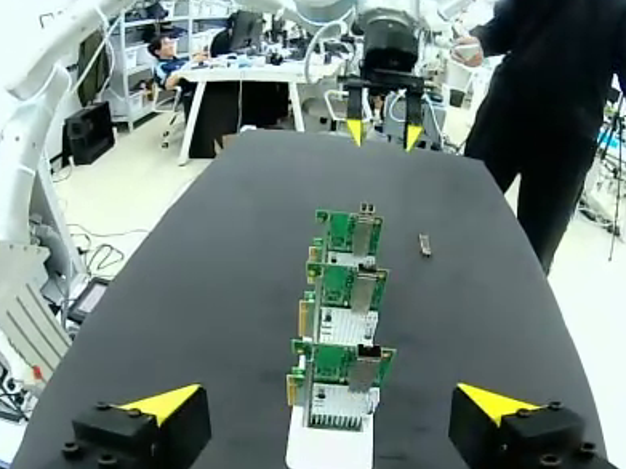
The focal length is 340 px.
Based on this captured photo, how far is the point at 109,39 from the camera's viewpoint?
2.867m

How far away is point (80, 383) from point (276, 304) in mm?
271

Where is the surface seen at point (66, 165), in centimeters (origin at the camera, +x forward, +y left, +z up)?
(277.0, 254.7, 78.5)

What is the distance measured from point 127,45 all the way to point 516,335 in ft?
14.664

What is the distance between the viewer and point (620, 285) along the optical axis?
1597 mm

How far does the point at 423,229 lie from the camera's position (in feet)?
1.834

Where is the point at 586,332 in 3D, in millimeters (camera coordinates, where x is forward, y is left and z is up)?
(1297, -1436, -476)

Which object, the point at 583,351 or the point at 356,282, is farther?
the point at 583,351

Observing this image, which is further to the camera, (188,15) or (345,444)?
(188,15)

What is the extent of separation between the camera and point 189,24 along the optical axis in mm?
3887

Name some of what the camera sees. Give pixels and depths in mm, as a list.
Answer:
- boards (343,333): 275 mm
- white holder (333,450): 266 mm

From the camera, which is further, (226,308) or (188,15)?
(188,15)

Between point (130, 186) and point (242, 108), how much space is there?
3.401ft

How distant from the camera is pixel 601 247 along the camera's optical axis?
1943 millimetres

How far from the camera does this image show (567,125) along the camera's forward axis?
72.2 centimetres

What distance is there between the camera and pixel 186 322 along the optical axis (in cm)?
38.9

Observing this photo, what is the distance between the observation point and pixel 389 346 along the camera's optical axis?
1.200 feet

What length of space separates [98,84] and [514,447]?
4031mm
